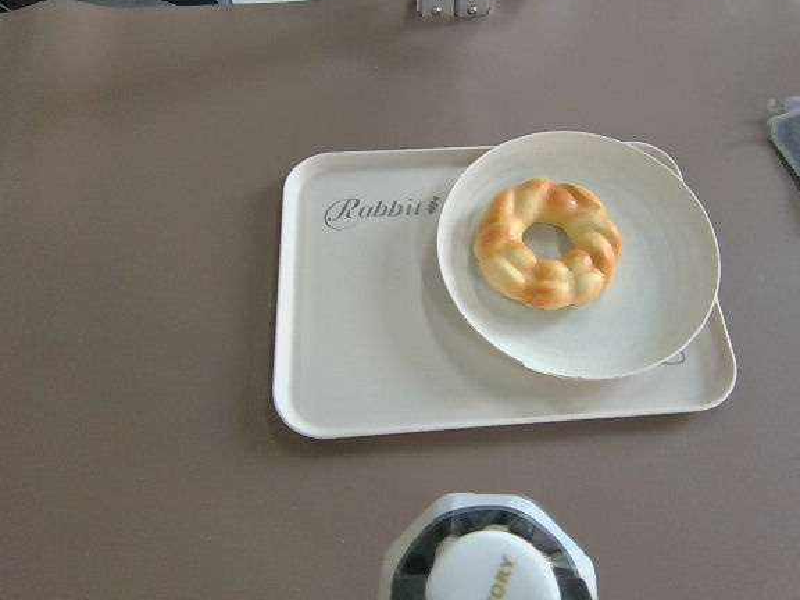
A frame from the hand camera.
From this photo, how wide is the round white plate?
Options: 8 in | 13 in
8 in
Can you tell how far the cream-white rectangular tray is from the camera?
Options: 17 in | 32 in
17 in
The round white plate is how far from the camera?
Options: 18 in | 4 in | 8 in
18 in
